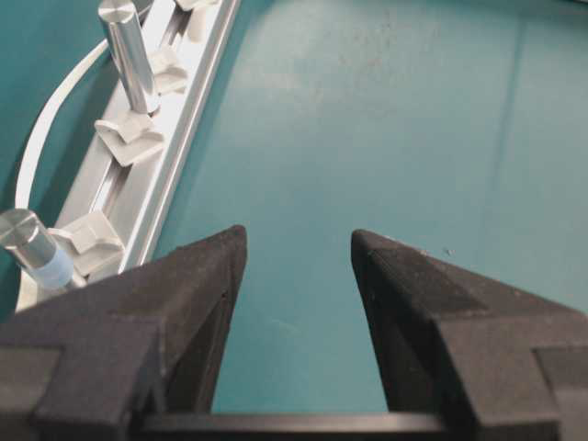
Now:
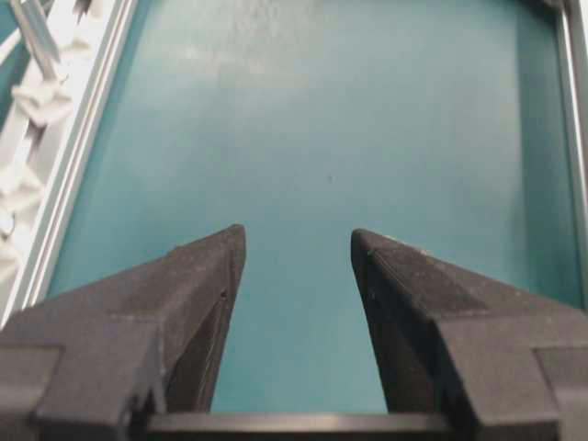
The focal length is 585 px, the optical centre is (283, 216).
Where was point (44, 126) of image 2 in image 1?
[129, 166]
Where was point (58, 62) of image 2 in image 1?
[149, 90]
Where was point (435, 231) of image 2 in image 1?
hidden
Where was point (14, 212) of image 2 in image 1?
[87, 274]
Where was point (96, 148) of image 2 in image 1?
[179, 189]
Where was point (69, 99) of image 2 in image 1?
[158, 136]
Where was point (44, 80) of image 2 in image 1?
[132, 112]
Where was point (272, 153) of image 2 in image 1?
[381, 212]
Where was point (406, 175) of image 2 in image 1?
[538, 251]
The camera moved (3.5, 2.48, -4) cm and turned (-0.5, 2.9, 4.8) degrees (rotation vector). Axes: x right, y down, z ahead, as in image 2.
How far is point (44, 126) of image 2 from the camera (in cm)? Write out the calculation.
In image 1: (129, 166)
Lens distortion: small
Corrected for the turn = (129, 166) rotated by (0.5, -2.9, -4.8) degrees = (93, 175)
Shift in x = 93 - 44 = 49 px
Pixels from centre = 93 - 283 = -190 px
Depth = (focal length · move right - pixels from centre · move ahead) / shift = (585 · 3.5 - (-190) · (-4)) / 49 = (2047.5 - 760) / 49 = 1287.5 / 49 = 26.3 cm
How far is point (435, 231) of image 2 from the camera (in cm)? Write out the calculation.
In image 1: hidden, so can't triangulate
Depth by eye ≈ 28.1 cm
